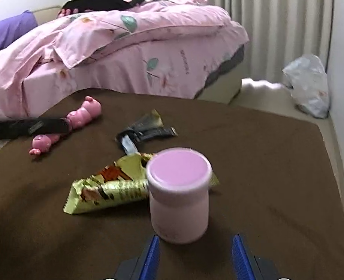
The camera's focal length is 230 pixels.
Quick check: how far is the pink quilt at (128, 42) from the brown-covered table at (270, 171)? 46 centimeters.
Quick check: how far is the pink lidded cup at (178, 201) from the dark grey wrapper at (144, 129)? 18 centimeters.
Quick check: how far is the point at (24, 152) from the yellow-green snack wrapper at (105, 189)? 22 centimeters.
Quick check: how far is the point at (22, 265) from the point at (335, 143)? 145 centimeters.
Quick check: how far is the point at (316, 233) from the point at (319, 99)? 154 centimeters.
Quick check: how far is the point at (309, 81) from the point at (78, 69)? 149 centimeters.
